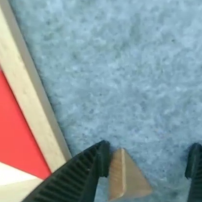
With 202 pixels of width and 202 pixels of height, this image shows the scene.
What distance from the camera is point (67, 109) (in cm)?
10.7

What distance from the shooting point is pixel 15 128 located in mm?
103

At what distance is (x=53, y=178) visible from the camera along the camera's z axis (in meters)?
0.09

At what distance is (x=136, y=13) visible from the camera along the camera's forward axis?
0.286ft

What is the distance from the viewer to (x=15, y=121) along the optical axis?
0.10 m

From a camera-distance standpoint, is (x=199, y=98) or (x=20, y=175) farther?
(x=20, y=175)

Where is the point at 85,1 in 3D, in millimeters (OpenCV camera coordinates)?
(-6, -38, 88)

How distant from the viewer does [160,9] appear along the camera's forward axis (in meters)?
0.09

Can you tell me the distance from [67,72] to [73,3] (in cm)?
2.8

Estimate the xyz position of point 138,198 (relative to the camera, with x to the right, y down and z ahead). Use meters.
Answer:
(0.022, 0.057, 0.127)

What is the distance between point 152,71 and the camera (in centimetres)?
9.6

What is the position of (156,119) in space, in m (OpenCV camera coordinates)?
(0.027, 0.009, 0.105)

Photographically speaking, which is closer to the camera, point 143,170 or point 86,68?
point 86,68

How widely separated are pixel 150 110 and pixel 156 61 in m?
0.02

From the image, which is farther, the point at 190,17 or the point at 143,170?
the point at 143,170

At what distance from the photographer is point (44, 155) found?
108 millimetres

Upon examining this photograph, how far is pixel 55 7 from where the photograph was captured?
0.09 metres

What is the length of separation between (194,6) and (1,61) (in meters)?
0.08

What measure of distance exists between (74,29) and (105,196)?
0.09 m

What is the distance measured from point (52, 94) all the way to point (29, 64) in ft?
0.06
